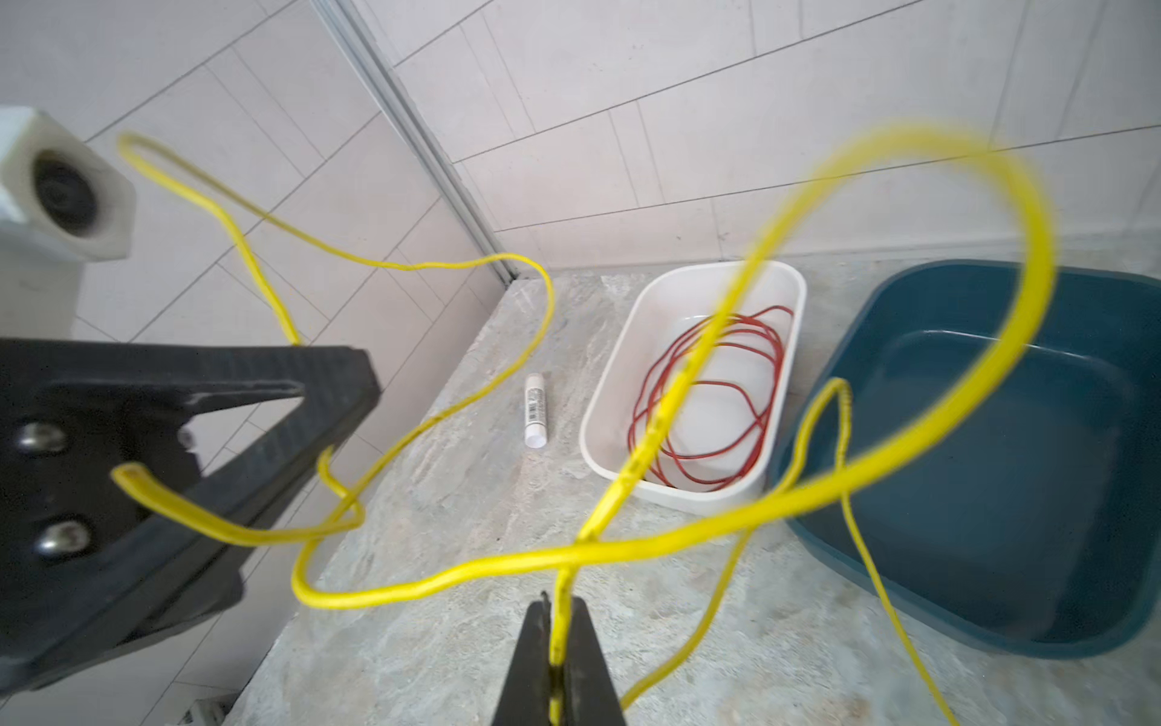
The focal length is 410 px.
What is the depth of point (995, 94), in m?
0.32
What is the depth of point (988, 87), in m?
0.32
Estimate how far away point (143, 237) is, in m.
0.43
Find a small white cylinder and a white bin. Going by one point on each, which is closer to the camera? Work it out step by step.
Small white cylinder: pixel (534, 384), depth ≈ 52.0 cm
White bin: pixel (679, 298), depth ≈ 47.0 cm
Comparison: 47.0 < 52.0
Closer to the camera: white bin
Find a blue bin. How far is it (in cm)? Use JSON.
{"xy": [1013, 527], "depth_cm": 26.1}
